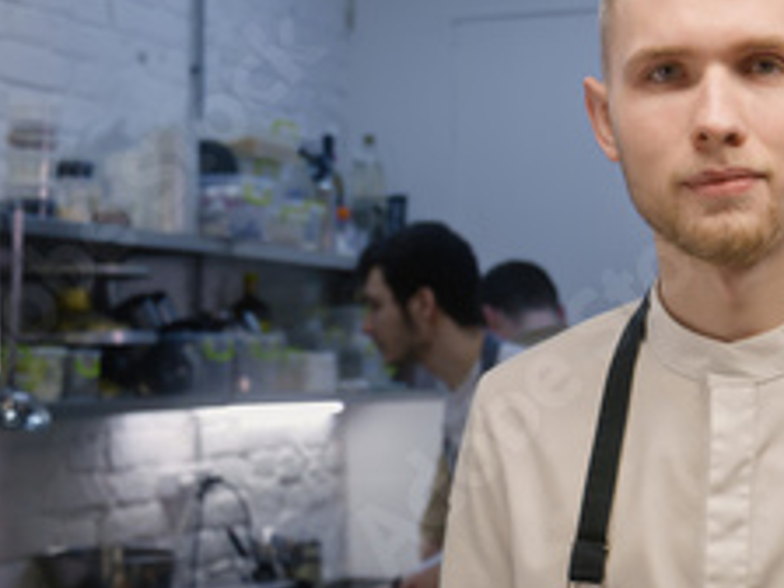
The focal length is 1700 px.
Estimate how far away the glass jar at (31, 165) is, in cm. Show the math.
Edges: (31, 118), (30, 213)
Real span ≈ 19.3 cm
Apparent span = √((31 − 30)² + (213 − 118)²) = 95 px
Distance from the camera = focal length × real span ÷ apparent span = 1700 × 19.3 ÷ 95 = 345.4 cm
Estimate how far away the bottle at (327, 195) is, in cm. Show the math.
Edges: (319, 138), (337, 247)
Real span ≈ 30.5 cm
Apparent span = √((337 − 319)² + (247 − 138)²) = 110 px
Distance from the camera = focal length × real span ÷ apparent span = 1700 × 30.5 ÷ 110 = 471.4 cm
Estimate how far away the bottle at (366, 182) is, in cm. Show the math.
Edges: (374, 133), (364, 242)
Real span ≈ 33.1 cm
Apparent span = √((374 − 364)² + (242 − 133)²) = 109 px
Distance from the camera = focal length × real span ÷ apparent span = 1700 × 33.1 ÷ 109 = 516.2 cm
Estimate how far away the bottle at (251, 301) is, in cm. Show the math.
Edges: (243, 274), (264, 331)
Real span ≈ 16.0 cm
Apparent span = √((264 − 243)² + (331 − 274)²) = 61 px
Distance from the camera = focal length × real span ÷ apparent span = 1700 × 16.0 ÷ 61 = 445.9 cm
